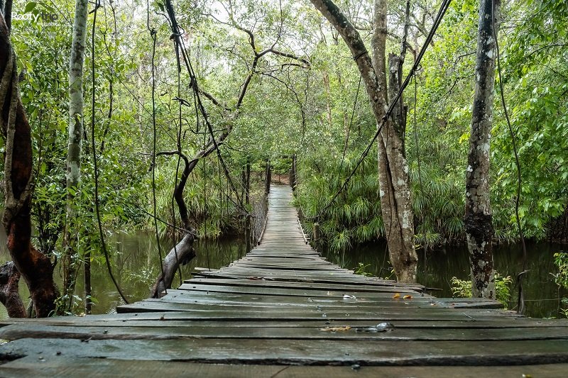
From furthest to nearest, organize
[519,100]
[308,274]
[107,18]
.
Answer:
[107,18]
[519,100]
[308,274]

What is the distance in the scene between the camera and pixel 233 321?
127cm

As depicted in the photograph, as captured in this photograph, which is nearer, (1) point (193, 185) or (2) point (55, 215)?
(2) point (55, 215)

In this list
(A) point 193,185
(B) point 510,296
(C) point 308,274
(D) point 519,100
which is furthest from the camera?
(A) point 193,185

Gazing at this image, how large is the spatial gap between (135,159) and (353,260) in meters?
5.19

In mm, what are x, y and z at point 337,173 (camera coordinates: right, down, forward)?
(1161, -338, 8508)

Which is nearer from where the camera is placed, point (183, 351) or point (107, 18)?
point (183, 351)

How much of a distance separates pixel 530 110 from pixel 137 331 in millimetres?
3538

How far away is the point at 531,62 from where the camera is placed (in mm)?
3438

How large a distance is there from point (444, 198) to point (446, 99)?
3.96 m

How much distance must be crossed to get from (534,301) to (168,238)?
7.24 metres

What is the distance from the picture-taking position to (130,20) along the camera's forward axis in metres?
6.97

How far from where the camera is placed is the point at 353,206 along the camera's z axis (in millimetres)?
8273

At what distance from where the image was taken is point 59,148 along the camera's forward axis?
309 centimetres

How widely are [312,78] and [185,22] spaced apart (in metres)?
3.09

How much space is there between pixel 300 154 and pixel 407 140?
2741 millimetres

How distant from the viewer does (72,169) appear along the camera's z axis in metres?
2.31

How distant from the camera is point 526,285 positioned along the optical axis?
6.35m

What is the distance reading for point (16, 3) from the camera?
3.81m

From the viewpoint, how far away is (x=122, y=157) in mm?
4016

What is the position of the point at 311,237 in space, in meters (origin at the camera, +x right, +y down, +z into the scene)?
(0.58, 1.04, 8.36)

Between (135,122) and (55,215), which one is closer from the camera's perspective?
(55,215)

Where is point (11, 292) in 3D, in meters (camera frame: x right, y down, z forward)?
(-1.86, 0.71, 2.69)
